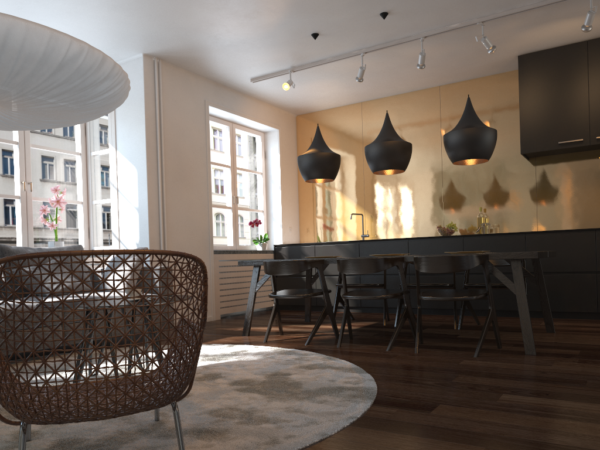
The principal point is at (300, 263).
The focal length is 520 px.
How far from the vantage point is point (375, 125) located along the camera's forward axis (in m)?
6.94

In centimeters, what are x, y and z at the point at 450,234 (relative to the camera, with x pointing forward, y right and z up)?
(595, 173, 34)

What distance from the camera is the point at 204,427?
82.1 inches

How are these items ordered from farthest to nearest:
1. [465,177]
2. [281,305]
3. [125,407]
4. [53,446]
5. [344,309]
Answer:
[281,305]
[465,177]
[344,309]
[53,446]
[125,407]

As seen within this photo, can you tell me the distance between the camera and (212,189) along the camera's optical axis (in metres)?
50.8

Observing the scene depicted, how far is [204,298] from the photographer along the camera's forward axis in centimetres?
175

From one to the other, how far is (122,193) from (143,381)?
13.8 ft

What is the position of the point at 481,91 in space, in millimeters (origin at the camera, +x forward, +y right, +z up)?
(6202, 2171, 2062)

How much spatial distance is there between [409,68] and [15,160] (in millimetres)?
31303

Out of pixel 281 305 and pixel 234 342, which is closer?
pixel 234 342

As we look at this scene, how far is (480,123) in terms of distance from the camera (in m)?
4.04

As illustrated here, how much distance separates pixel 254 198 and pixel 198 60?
160ft

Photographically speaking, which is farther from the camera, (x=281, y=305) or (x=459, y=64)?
(x=281, y=305)

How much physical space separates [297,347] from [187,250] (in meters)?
2.21

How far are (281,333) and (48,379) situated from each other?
10.5 ft

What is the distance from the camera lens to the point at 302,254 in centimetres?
677

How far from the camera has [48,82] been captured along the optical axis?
228 cm

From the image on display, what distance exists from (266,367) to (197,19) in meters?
3.13

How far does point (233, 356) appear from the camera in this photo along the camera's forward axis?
3617mm

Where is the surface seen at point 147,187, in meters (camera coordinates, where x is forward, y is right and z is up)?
(5.22, -1.53, 0.77)

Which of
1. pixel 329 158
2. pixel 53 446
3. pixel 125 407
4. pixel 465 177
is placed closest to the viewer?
pixel 125 407

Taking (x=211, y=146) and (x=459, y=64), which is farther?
(x=211, y=146)

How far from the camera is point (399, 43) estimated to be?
200 inches
